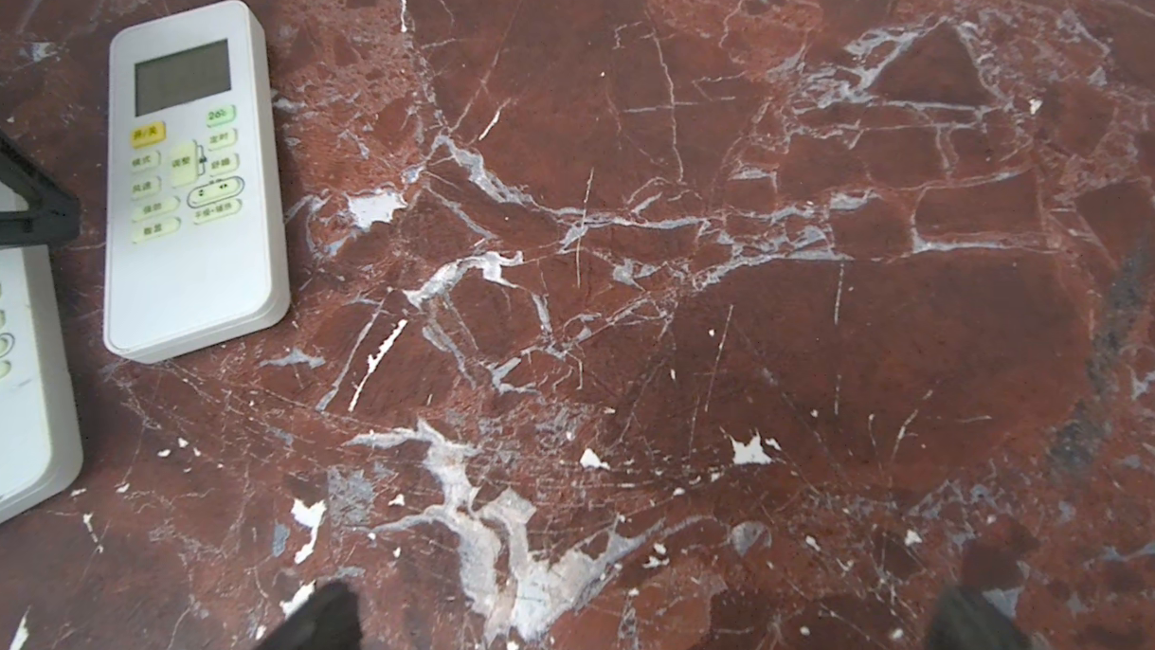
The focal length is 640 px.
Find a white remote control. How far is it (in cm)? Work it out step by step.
Position in the image: (196, 257)
Edge pixels: (108, 189), (277, 172)
Span in pixels = √((277 - 108)² + (189 - 172)²) = 170 px
Physical span ≈ 6.0 cm
Depth = focal length · physical span / span in pixels = 640 · 6.0 / 170 = 22.6 cm
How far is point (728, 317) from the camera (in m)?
0.22
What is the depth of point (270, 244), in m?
0.22
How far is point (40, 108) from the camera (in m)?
0.26
